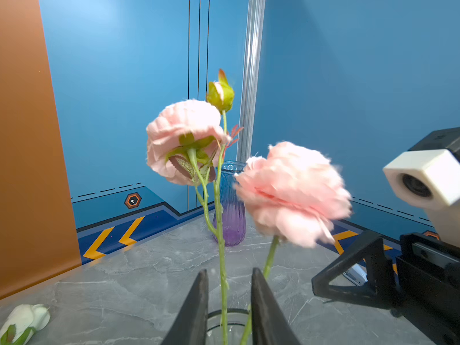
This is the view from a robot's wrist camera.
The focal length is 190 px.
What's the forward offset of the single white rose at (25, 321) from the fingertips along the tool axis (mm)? 112 mm
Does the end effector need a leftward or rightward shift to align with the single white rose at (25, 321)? left
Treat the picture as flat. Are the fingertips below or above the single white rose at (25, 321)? above
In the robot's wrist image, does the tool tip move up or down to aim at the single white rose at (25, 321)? down
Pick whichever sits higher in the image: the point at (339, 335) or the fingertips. the fingertips
